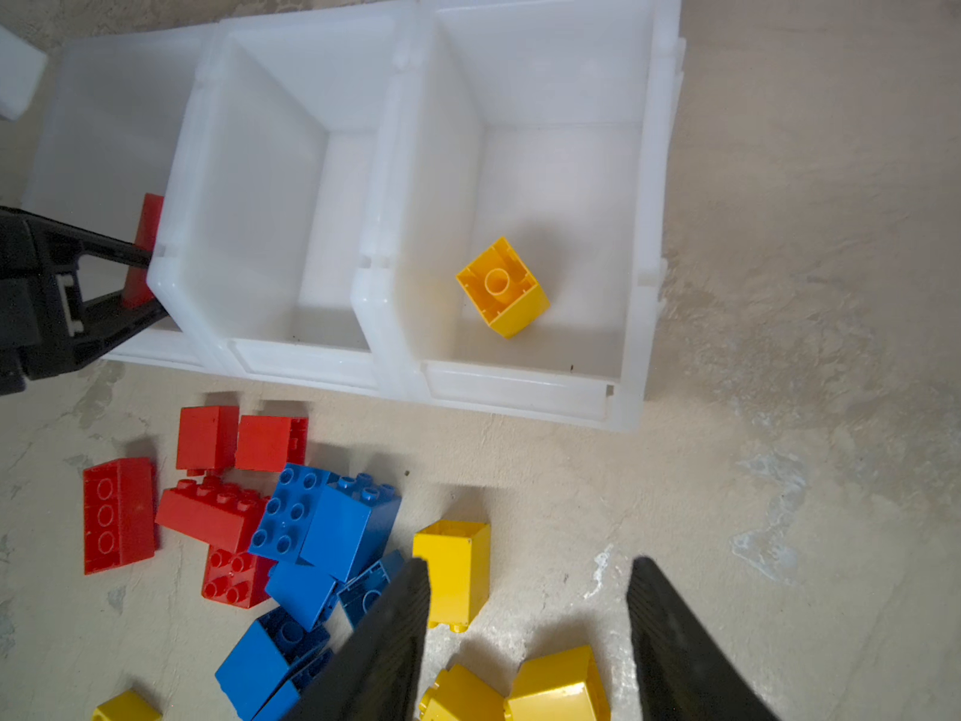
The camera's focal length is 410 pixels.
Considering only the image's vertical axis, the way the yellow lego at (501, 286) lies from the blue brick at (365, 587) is up.
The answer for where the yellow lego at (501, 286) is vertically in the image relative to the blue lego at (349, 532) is up.
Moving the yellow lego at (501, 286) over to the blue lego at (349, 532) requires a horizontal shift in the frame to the left.
